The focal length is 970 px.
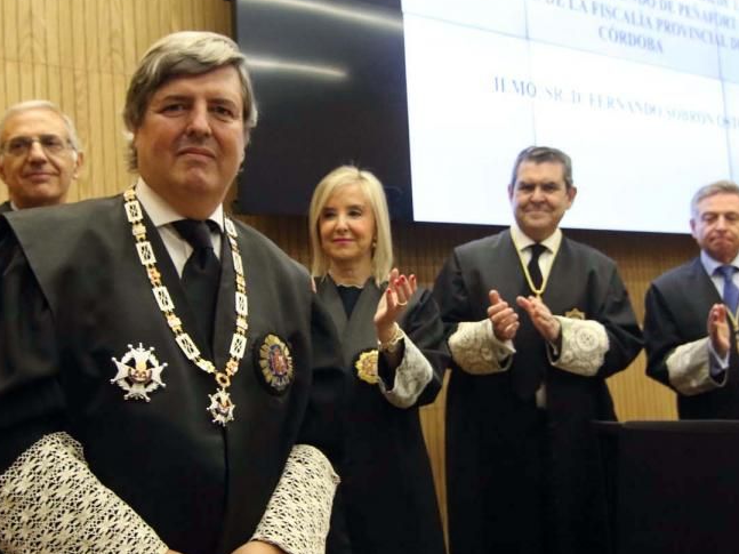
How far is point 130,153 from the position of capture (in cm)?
159

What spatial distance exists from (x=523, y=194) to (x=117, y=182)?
126cm

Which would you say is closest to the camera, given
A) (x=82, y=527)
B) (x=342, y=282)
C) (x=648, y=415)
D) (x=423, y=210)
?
(x=82, y=527)

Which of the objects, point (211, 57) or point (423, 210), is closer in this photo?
point (211, 57)

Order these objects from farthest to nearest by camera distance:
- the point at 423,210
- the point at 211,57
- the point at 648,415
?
the point at 648,415
the point at 423,210
the point at 211,57

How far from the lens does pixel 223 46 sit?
1.50m

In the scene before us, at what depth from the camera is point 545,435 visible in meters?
2.87

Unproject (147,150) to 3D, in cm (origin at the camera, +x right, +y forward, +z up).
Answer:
(-34, 148, 19)

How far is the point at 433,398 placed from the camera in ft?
8.32

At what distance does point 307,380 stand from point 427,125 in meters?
2.09

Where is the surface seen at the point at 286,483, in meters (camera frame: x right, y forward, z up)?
(-0.13, 1.47, -0.32)

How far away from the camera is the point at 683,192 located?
4442 millimetres

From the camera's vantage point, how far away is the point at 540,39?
13.0ft

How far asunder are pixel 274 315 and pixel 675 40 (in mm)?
3630

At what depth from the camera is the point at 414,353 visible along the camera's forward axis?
7.87 ft

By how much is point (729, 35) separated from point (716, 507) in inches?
139

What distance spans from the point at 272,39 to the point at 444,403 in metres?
1.42

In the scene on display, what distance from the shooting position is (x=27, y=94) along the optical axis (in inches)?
110

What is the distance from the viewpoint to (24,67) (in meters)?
2.80

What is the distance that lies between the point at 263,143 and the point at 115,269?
172 cm

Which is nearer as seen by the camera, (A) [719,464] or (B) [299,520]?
(B) [299,520]

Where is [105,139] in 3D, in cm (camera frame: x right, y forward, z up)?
(-81, 296, 42)

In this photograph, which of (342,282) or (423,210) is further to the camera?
(423,210)
